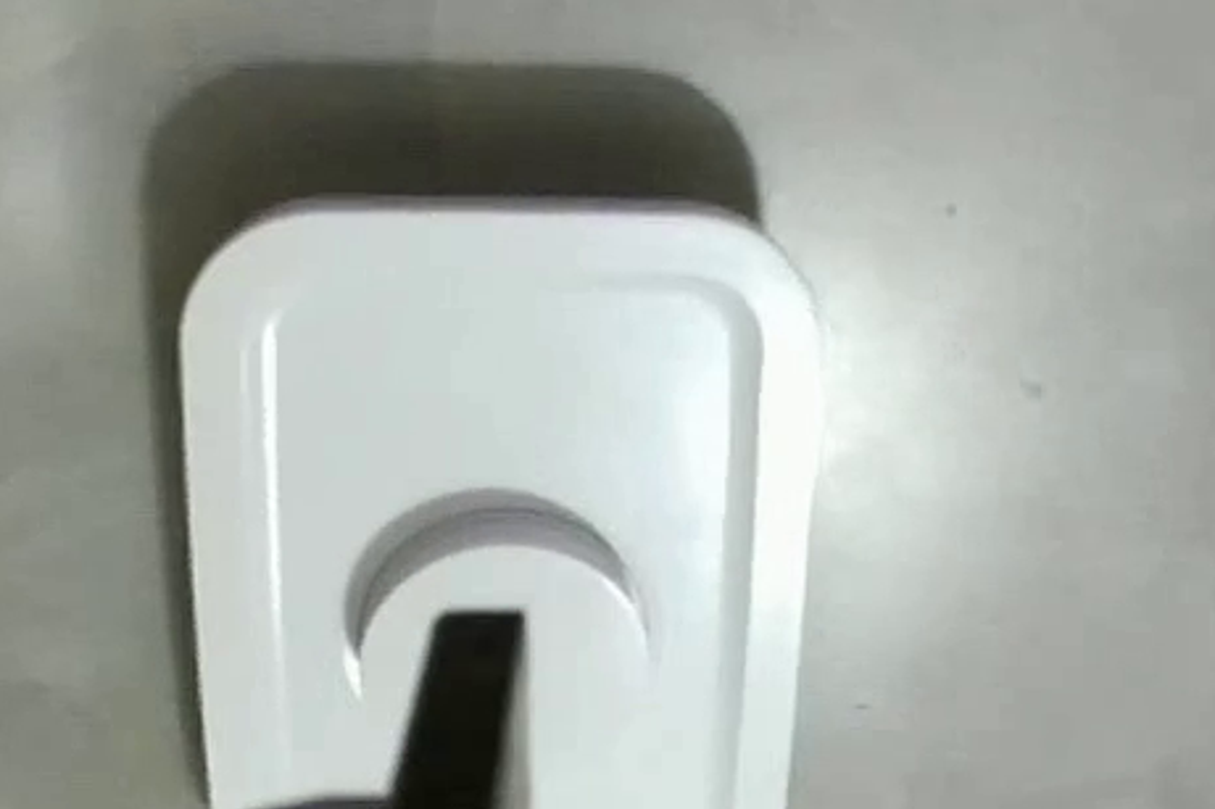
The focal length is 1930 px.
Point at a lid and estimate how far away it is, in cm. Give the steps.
Location: (499, 386)
Edges: (189, 540), (801, 594)
Span in the image = sqrt((801 - 189)**2 + (594 - 540)**2) = 614 px
True span ~ 10.8 cm
Distance = focal length * true span / span in the image = 1930 * 10.8 / 614 = 33.9 cm
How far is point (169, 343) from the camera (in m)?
0.341
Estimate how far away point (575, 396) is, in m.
0.341
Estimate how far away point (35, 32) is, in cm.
31.5
